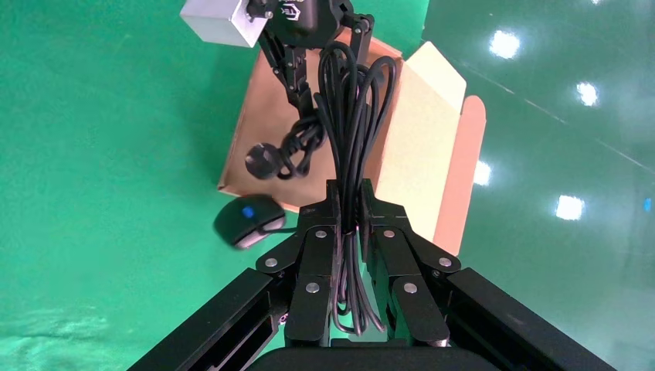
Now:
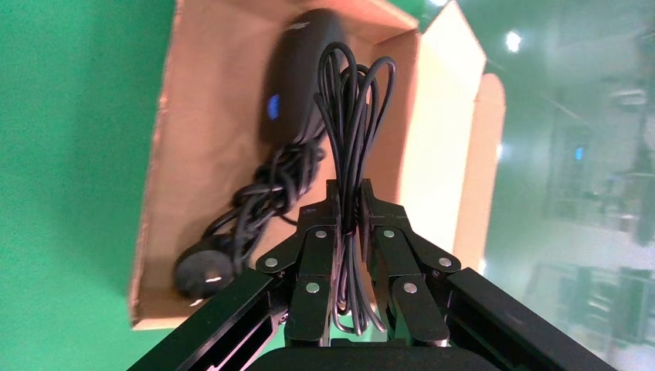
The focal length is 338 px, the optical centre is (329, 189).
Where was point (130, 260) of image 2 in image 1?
[220, 167]
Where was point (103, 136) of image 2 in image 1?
[218, 101]
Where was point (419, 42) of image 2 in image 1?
[403, 67]
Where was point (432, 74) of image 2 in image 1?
[414, 88]
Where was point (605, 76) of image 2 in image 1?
[609, 114]
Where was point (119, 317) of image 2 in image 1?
[210, 197]
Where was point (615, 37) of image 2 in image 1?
[621, 82]
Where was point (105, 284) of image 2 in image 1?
[206, 176]
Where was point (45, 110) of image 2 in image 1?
[195, 85]
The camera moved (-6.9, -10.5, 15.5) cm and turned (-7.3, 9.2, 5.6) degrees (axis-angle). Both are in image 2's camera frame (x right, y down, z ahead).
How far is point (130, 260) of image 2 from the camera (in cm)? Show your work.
In image 1: (220, 167)
Lens distortion: small
Corrected for the turn = (220, 167) rotated by (7.3, -9.2, -5.6) degrees = (150, 135)
Shift in y = 135 − 260 = -125 px
Pixels from centre = 135 − 189 = -54 px
Depth = (focal length × move down − pixels from centre × move ahead) ÷ shift = (338 × (-10.5) − (-54) × 15.5) ÷ (-125) = (-3549 − (-837)) ÷ (-125) = -2712 ÷ (-125) = 21.7 cm
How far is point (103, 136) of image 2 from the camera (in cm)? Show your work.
In image 1: (218, 101)
Lens distortion: small
Corrected for the turn = (218, 101) rotated by (7.3, -9.2, -5.6) degrees = (136, 60)
Shift in y = 60 − 136 = -76 px
Pixels from centre = 60 − 189 = -129 px
Depth = (focal length × move down − pixels from centre × move ahead) ÷ shift = (338 × (-10.5) − (-129) × 15.5) ÷ (-76) = (-3549 − (-1999.5)) ÷ (-76) = -1549.5 ÷ (-76) = 20.4 cm
